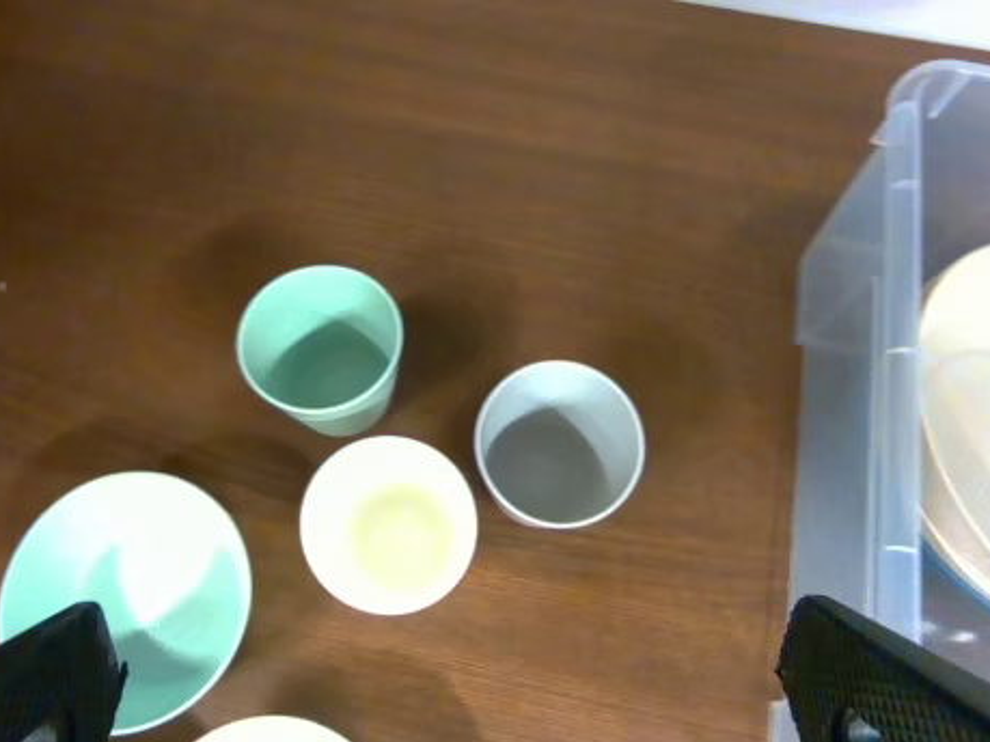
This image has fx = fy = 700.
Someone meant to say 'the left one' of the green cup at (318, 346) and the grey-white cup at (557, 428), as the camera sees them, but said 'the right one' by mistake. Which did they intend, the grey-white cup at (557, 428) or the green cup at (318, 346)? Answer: The green cup.
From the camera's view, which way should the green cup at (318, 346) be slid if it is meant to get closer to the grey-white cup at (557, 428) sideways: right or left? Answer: Right.
